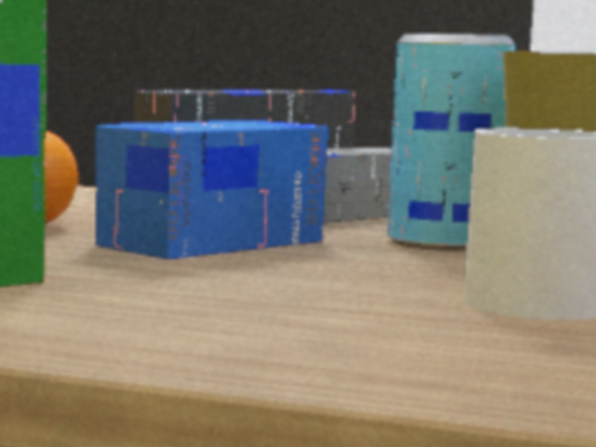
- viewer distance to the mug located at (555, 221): 59.7 centimeters
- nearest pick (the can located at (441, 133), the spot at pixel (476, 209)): the spot at pixel (476, 209)
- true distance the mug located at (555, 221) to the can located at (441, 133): 20.0 centimeters
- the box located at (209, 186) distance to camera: 74.5 centimeters
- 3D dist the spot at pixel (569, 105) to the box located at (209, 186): 19.0 centimeters
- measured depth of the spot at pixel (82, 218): 89.0 centimeters
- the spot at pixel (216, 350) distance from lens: 51.2 centimeters
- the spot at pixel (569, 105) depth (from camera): 70.7 centimeters
